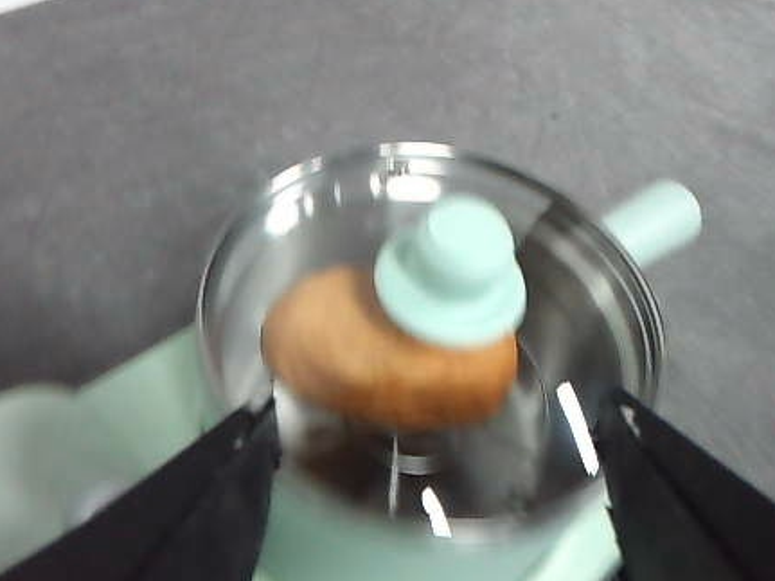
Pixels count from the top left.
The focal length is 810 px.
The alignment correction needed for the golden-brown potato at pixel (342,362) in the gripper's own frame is 1.3 inches to the left and 2.7 inches down.
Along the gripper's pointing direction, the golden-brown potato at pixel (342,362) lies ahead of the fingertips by 5.2 inches.
